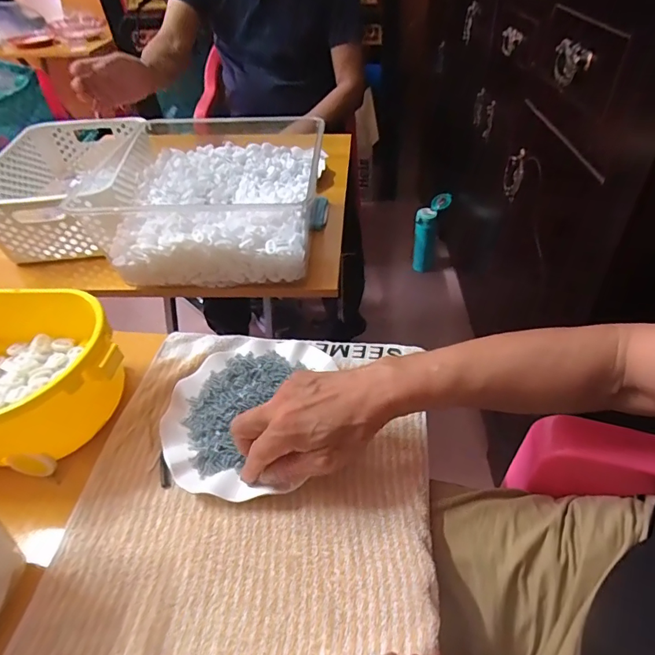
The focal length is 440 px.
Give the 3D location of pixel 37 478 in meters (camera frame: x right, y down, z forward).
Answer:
(-0.275, 0.144, 0.445)

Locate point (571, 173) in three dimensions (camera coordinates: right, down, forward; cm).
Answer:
(34.6, -21.8, 59.5)

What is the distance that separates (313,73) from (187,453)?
110.4 cm

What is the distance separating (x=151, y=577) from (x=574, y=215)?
2.248ft

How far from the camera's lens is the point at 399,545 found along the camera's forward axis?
14.40 inches

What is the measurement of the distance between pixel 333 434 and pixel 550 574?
23.2 centimetres

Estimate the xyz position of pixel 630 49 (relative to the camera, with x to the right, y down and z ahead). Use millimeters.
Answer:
(307, -281, 419)

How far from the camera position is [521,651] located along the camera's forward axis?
1.219 feet

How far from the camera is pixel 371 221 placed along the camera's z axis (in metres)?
1.42

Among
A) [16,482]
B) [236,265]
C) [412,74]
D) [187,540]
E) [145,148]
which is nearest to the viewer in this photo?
[187,540]

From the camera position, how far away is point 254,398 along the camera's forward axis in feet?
1.54

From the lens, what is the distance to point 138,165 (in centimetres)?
76.6

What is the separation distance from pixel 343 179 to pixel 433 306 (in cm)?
67.9

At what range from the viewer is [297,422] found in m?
0.35

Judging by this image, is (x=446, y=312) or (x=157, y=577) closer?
(x=157, y=577)

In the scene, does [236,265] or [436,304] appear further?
[436,304]

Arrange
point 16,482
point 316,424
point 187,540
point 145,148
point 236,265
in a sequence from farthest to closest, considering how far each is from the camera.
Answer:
point 145,148, point 236,265, point 16,482, point 187,540, point 316,424

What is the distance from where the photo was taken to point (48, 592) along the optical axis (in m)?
0.37

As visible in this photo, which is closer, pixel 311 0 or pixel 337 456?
pixel 337 456

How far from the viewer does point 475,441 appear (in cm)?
50.2

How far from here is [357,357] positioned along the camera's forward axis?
1.712 ft

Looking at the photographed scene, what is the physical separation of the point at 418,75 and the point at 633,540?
53.97 inches

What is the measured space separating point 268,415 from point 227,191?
0.45 meters
